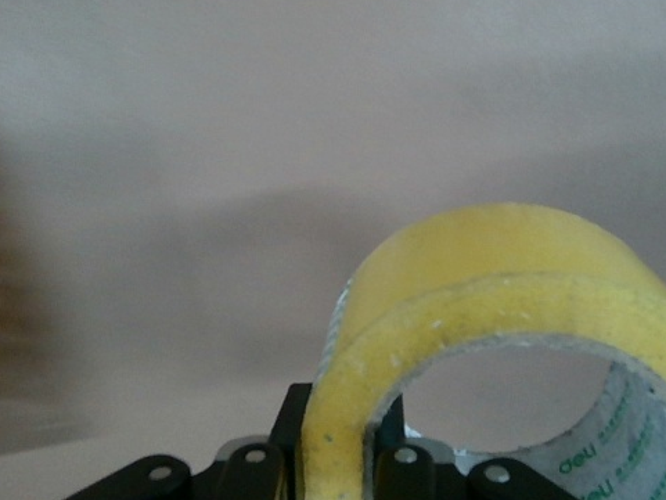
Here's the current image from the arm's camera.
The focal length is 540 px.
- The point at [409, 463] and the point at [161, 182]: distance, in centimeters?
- 24.4 centimeters
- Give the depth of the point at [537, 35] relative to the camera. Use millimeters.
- 295 millimeters
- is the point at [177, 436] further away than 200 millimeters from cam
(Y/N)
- Y
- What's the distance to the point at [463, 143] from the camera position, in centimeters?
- 31.2 centimeters
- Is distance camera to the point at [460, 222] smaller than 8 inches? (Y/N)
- Y
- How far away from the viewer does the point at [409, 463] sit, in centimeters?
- 11.7 centimeters
